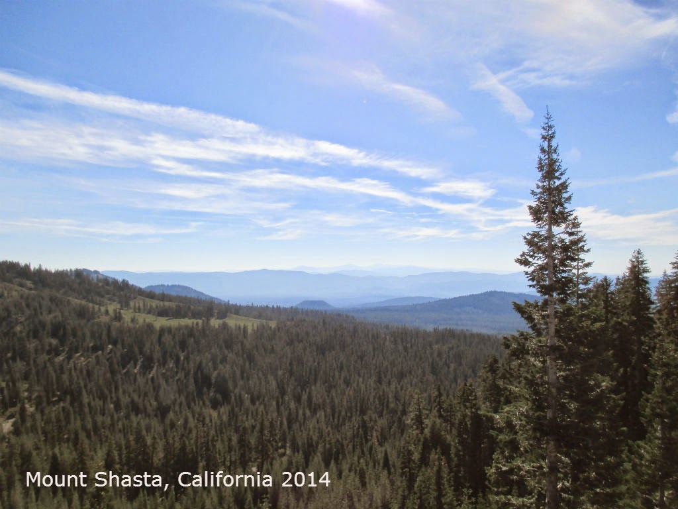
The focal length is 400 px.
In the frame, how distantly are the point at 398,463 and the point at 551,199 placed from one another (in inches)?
2780

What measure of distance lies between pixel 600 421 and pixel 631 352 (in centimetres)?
3391

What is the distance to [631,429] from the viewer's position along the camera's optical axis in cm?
4372

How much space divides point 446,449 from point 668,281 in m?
45.0

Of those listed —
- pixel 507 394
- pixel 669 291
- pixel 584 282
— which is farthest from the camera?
pixel 669 291

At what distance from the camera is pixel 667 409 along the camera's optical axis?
30609 millimetres

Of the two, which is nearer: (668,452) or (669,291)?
(668,452)

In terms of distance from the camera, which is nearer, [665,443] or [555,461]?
[555,461]

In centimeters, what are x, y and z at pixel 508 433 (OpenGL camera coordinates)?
(915, -965, -2145)

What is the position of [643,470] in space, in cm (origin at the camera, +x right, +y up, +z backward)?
(2440, -1734, -3181)

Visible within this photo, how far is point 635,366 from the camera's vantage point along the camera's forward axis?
1779 inches

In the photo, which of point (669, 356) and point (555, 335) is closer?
point (555, 335)

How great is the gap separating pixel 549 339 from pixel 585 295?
2856 mm

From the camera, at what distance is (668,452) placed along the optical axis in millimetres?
29828

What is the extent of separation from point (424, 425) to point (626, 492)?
43.9 meters

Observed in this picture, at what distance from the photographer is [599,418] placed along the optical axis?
19641 millimetres

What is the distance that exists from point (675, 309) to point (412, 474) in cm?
4845

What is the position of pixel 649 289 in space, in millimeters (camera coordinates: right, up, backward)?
(35968, -4031, -46000)

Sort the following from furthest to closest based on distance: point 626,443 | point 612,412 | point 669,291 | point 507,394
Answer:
1. point 669,291
2. point 626,443
3. point 612,412
4. point 507,394

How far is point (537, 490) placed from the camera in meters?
21.1

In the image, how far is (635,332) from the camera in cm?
4628

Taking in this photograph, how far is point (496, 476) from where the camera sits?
21.6 metres

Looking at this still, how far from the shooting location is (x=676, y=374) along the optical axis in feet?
106
